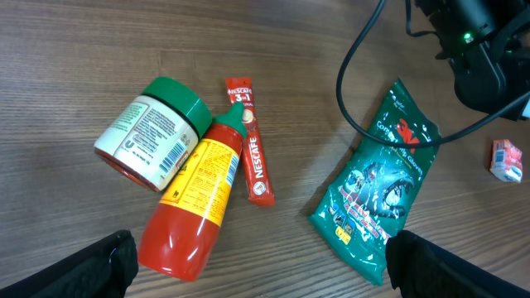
If the gripper moves left in the camera's view, relative to the green lid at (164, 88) is it heading toward it or away from it? -> toward it
If the gripper moved sideways into the green lid, which side of the gripper, left or right, would lead into the contact, as the camera sees it? -> left
Suppose the image is mirrored top-to-bottom; is the red sauce bottle at (179, 237) then positioned lower in it than the green lid? -> no
Splitting the photo into two halves along a vertical line through the gripper, is the red sauce bottle at (179, 237) missing from the right or left part? -> right
